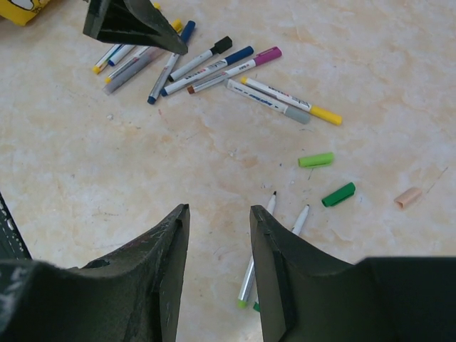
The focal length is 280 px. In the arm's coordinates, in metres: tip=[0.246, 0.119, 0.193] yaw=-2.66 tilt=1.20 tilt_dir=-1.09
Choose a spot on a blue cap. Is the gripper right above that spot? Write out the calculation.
Blue cap: pixel (246, 51)
Where the gripper would land: (224, 241)
Offset right in the image ≈ 0.029 m
Offset up in the image ≈ 0.254 m
Image right, in the arm's axes = (cos(yaw), sin(yaw)) = (cos(-2.66), sin(-2.66)) = (-0.886, -0.463)
Image up, in the arm's axes = (-sin(yaw), cos(yaw)) = (0.463, -0.886)
Move = offset right × image right + offset up × image up = 0.029 × (-0.886, -0.463) + 0.254 × (0.463, -0.886) = (0.092, -0.238) m
New position = tip + move = (0.246, 0.119) + (0.092, -0.238) = (0.338, -0.119) m
Length of the move = √(0.092² + (-0.238)²) = 0.255 m
Lined up (within 0.02 m)? 0.255 ≥ 0.02, so no
